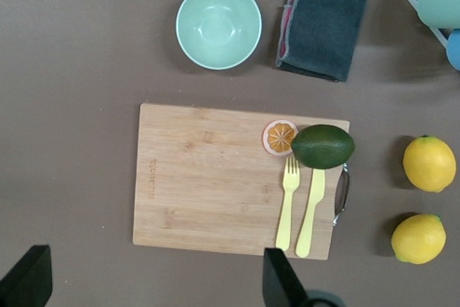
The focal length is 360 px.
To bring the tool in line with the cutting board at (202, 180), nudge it right.
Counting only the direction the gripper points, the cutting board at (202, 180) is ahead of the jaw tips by 41 centimetres.
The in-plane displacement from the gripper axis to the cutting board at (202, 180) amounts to 4 centimetres right and 8 centimetres down.
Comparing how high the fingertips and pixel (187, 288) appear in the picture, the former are higher.
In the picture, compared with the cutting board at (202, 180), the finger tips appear lower.
